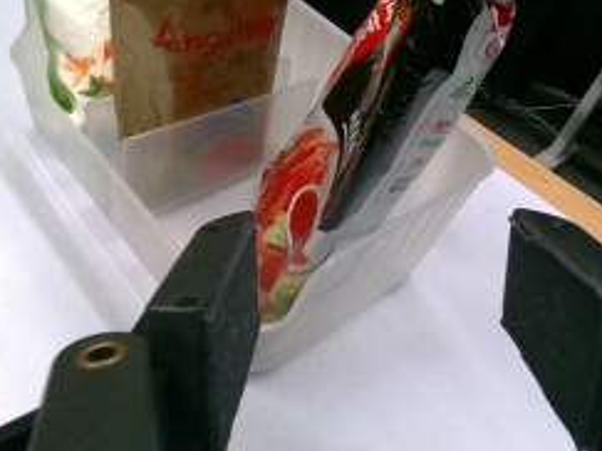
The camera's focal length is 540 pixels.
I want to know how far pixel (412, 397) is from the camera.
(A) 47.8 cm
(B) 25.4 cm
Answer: (B)
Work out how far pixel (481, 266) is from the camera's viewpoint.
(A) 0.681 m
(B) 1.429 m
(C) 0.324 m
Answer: (C)
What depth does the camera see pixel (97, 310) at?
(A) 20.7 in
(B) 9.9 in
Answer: (B)
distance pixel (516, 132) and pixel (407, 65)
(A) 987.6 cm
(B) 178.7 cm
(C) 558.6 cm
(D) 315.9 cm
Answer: (B)
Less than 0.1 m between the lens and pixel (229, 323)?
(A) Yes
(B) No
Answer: (A)
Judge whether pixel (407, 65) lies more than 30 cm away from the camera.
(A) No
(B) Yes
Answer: (A)
